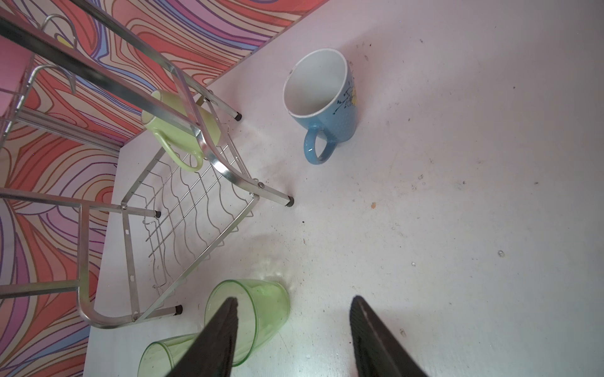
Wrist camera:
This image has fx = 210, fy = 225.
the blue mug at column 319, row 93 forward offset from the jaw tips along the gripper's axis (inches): 10.2
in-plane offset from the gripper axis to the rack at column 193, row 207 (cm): 20.8 left / 15.9 down
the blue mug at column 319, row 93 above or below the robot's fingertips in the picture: above
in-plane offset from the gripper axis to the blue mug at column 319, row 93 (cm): 4.6 right / 6.6 up
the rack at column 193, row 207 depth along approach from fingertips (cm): 34.0
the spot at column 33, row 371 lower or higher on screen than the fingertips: lower
